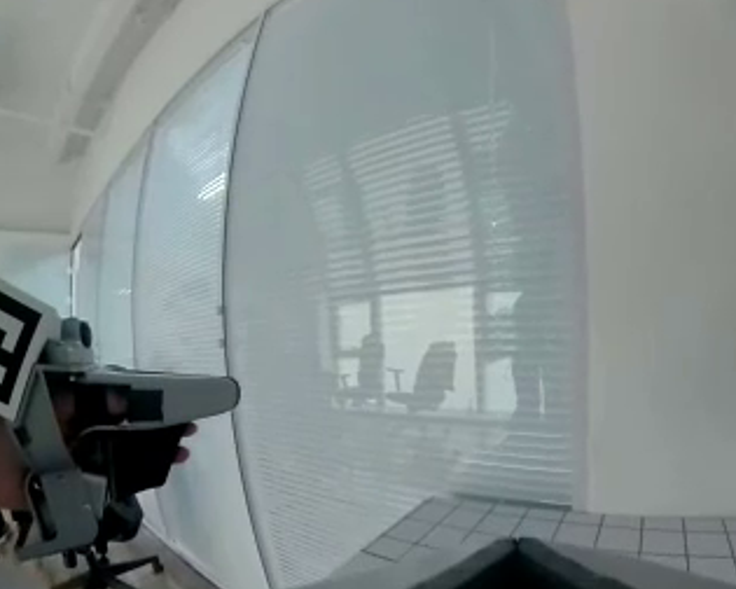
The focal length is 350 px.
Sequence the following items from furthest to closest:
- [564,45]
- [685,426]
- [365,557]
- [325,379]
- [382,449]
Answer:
[325,379] → [382,449] → [564,45] → [365,557] → [685,426]

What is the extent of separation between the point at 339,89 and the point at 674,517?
117.8 cm

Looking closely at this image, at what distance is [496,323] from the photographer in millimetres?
577

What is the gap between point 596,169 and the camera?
0.483 m

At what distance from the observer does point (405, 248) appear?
720mm

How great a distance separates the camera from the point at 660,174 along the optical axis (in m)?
0.413

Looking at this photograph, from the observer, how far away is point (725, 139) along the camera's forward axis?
1.133ft

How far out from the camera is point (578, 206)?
49.9 centimetres

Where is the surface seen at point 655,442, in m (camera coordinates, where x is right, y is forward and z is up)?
(0.414, 0.367, -0.215)

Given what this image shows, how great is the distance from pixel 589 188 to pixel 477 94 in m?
0.307

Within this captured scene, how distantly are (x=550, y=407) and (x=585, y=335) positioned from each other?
0.137 meters

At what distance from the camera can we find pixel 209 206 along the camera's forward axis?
131.2 centimetres

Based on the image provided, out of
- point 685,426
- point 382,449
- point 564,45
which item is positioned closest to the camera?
point 685,426

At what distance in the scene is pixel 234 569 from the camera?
48.92 inches

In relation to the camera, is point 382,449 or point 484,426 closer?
point 484,426

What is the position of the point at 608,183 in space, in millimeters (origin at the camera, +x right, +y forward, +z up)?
(358, 468, 197)

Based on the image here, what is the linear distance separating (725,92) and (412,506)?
985 mm

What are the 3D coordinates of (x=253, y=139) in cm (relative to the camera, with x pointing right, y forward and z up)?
(-37.5, 116.4, 48.1)

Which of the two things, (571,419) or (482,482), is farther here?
(482,482)

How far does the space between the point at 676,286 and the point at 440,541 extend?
549 mm

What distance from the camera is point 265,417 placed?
1.019m

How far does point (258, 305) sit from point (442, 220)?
605 millimetres

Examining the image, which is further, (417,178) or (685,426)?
(417,178)
